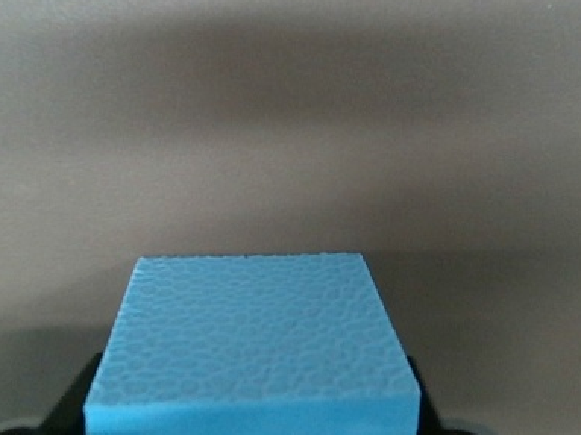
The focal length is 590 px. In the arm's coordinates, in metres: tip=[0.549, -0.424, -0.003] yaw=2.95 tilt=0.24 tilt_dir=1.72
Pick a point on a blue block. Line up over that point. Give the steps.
Blue block: pixel (251, 370)
Going straight down, the gripper lands at: (254, 377)
Gap right in the picture ≈ 0.000 m
Gap up in the picture ≈ 0.036 m
Picture right, in the arm's axes = (cos(yaw), sin(yaw)) = (cos(2.95), sin(2.95)) = (-0.982, 0.190)
Picture up, in the arm's axes = (-sin(yaw), cos(yaw)) = (-0.190, -0.982)
Move = gap right × picture right + gap up × picture up = 0.000 × (-0.982, 0.190) + 0.036 × (-0.190, -0.982) = (-0.007, -0.035) m
New position = tip + move = (0.549, -0.424) + (-0.007, -0.035) = (0.542, -0.459) m
Length of the move = √((-0.007)² + (-0.035)²) = 0.036 m
Lined up before the move (within 0.02 m)? 0.036 ≥ 0.02, so no
